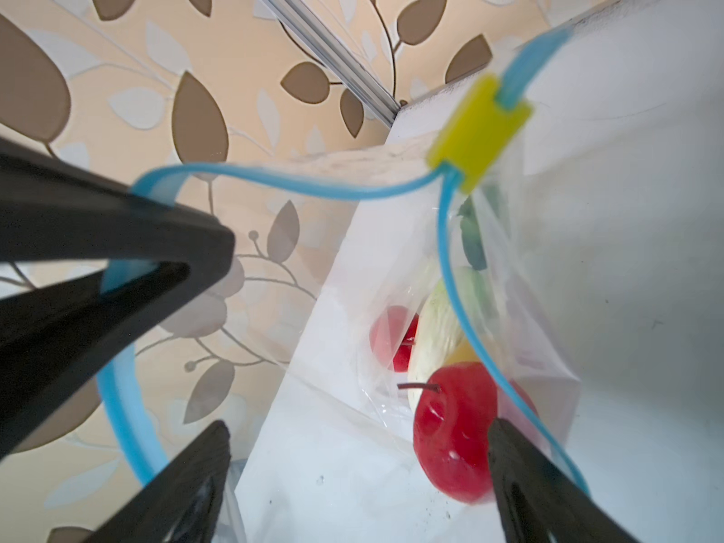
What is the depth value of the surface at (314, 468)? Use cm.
about 38.2 cm
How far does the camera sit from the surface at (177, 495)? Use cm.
about 6.9 cm
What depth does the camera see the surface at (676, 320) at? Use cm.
about 18.7 cm
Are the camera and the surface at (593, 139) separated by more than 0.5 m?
nope
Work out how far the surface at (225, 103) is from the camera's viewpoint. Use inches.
about 19.6 in
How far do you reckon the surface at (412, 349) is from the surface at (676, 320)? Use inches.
about 7.2 in
